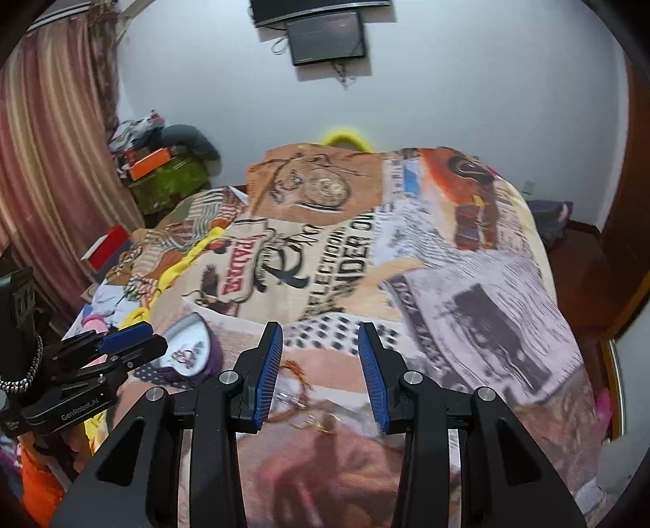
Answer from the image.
What's the camera depth reading for the heart-shaped box at (191,345)?
Looks like 283 millimeters.
Relative to the camera, is the spot at (157,122) nearer than the spot at (457,264)?
no
camera to the printed blanket at (447,284) distance pls
The camera is 301 millimeters from the printed blanket at (447,284).
How far off is the spot at (515,294) from whoever took this picture?
The spot at (515,294) sits about 263 millimeters away.
Given the spot at (149,377) and the spot at (148,197), return the one closer to the camera.
the spot at (149,377)
What is the depth value of the spot at (204,436)?
Roughly 49 millimeters.
How far does the spot at (102,228) lie from the point of view of this shot?
Around 1288 millimeters.
Not the pixel distance, the real one: how far is the spot at (149,377) from the printed blanket at (447,284)?
roughly 432 millimeters
